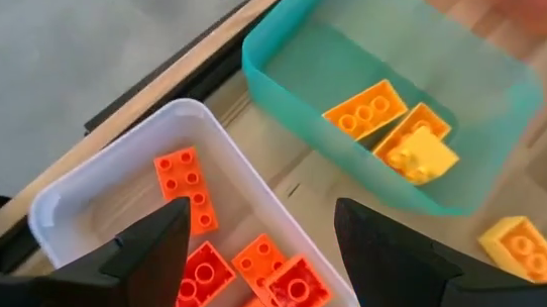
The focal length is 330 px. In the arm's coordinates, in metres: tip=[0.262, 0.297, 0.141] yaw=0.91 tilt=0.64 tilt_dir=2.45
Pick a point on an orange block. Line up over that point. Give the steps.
Orange block: at (259, 260)
Going straight down, the gripper lands at: (248, 237)
Offset right in the image ≈ 0.006 m
Offset up in the image ≈ -0.016 m
Image right, in the arm's axes = (cos(yaw), sin(yaw)) = (cos(0.91), sin(0.91)) = (0.614, 0.790)
Image up, in the arm's axes = (-sin(yaw), cos(yaw)) = (-0.790, 0.614)
Move = offset right * image right + offset up * image up = 0.006 * (0.614, 0.790) + (-0.016) * (-0.790, 0.614) = (0.016, -0.005) m
New position = tip + move = (0.262, 0.297) + (0.016, -0.005) = (0.278, 0.292) m
Length of the move = sqrt(0.016^2 + (-0.005)^2) = 0.017 m
Lined up to begin with (within 0.02 m)? 0.017 < 0.02, so yes
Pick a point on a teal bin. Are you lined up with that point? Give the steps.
Teal bin: at (349, 33)
Going straight down, the gripper lands at: (248, 237)
Offset right in the image ≈ 0.096 m
Offset up in the image ≈ 0.183 m
Image right, in the arm's axes = (cos(yaw), sin(yaw)) = (cos(0.91), sin(0.91)) = (0.614, 0.790)
Image up, in the arm's axes = (-sin(yaw), cos(yaw)) = (-0.790, 0.614)
Move = offset right * image right + offset up * image up = 0.096 * (0.614, 0.790) + 0.183 * (-0.790, 0.614) = (-0.086, 0.188) m
New position = tip + move = (0.262, 0.297) + (-0.086, 0.188) = (0.176, 0.485) m
Length of the move = sqrt((-0.086)^2 + 0.188^2) = 0.207 m
Lined up (within 0.02 m)? 0.207 >= 0.02, so no
